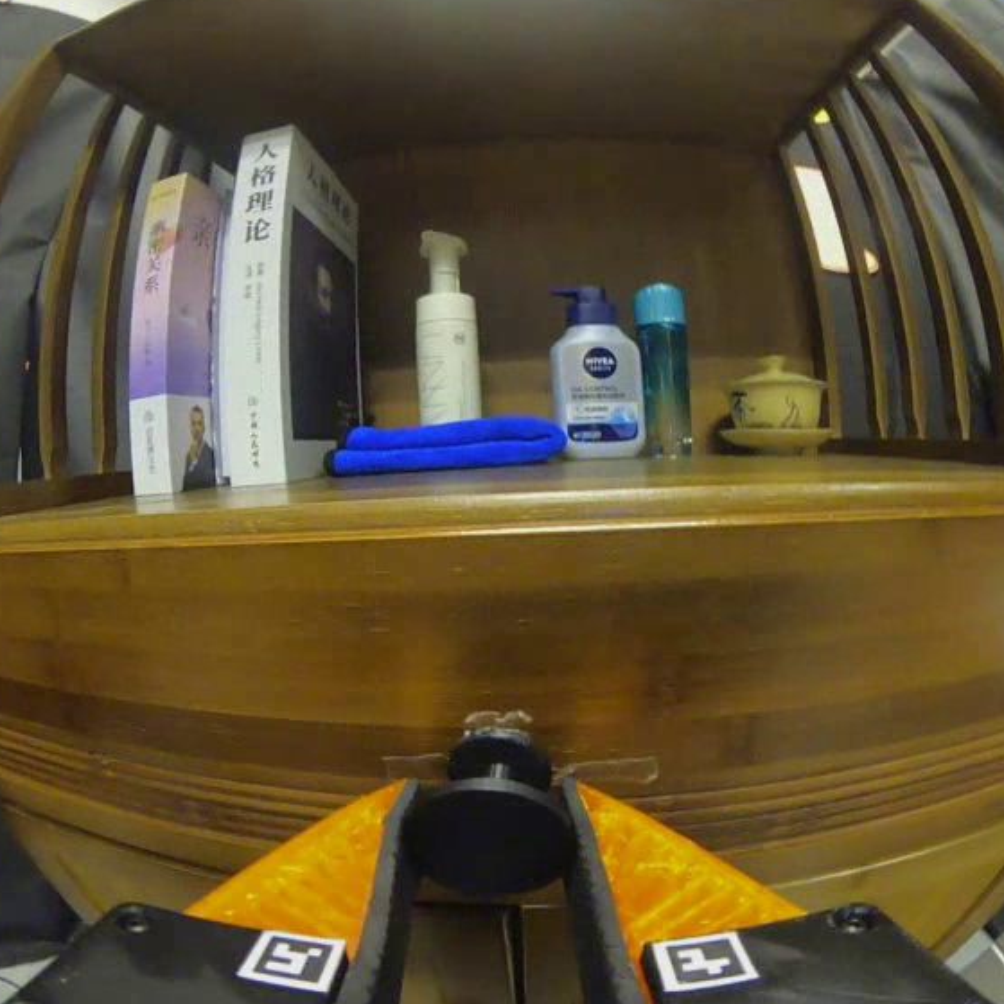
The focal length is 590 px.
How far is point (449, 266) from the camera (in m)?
0.38
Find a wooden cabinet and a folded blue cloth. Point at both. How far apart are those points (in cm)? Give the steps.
Wooden cabinet: at (60, 642), depth ≈ 15.8 cm
Folded blue cloth: at (446, 442), depth ≈ 33.7 cm
Offset in the image plane ≈ 16.2 cm
Depth offset = 33.7 − 15.8 = 17.9 cm
Straight-line distance = √(offset in the image plane² + depth offset²) = √(16.2² + 17.9²) = 24.1 cm
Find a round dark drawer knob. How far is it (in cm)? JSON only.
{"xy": [491, 830], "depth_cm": 11.5}
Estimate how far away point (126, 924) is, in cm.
5.8
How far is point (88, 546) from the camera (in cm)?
15.3
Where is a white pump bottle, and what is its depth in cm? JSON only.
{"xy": [446, 336], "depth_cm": 38.0}
